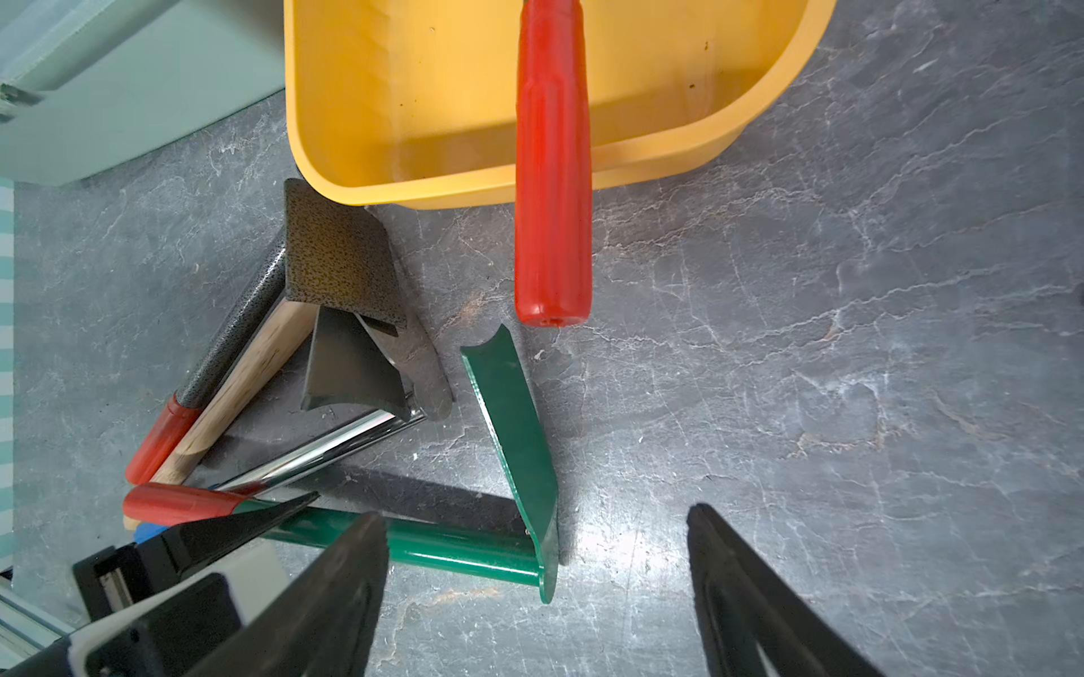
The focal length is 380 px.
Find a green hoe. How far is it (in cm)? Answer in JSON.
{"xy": [515, 433], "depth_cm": 20.3}
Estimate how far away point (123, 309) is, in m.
0.396
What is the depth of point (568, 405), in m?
0.225
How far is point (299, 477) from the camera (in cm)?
28.2
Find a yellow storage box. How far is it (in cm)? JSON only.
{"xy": [411, 88], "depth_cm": 25.7}
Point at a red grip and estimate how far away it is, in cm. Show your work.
Location: (551, 175)
Endpoints: (516, 163), (591, 163)
Size in the image = 591 - 516 = 75 px
Real size: about 2.6 cm
Depth = focal length * real size / size in the image = 380 * 2.6 / 75 = 13.2 cm
